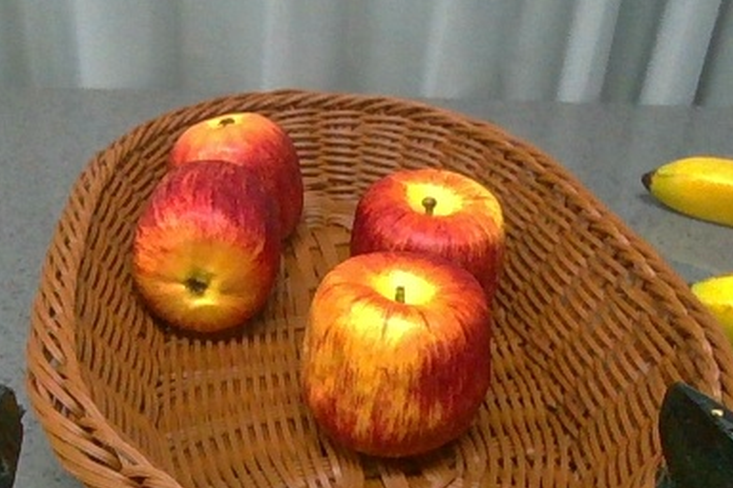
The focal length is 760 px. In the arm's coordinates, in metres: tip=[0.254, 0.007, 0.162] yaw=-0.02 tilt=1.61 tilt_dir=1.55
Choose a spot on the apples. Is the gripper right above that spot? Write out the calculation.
Apples: at (396, 351)
Spot straight below the gripper: below the image
Offset right in the image ≈ 0.037 m
Offset up in the image ≈ 0.118 m
Image right, in the arm's axes = (cos(yaw), sin(yaw)) = (cos(-0.02), sin(-0.02)) = (1.000, -0.020)
Image up, in the arm's axes = (-sin(yaw), cos(yaw)) = (0.020, 1.000)
Move = offset right × image right + offset up × image up = 0.037 × (1.000, -0.020) + 0.118 × (0.020, 1.000) = (0.039, 0.117) m
Target = tip + move = (0.254, 0.007) + (0.039, 0.117) = (0.293, 0.124) m
Distance to move = √(0.039² + 0.117²) = 0.123 m
Lined up (within 0.02 m)? 0.123 ≥ 0.02, so no
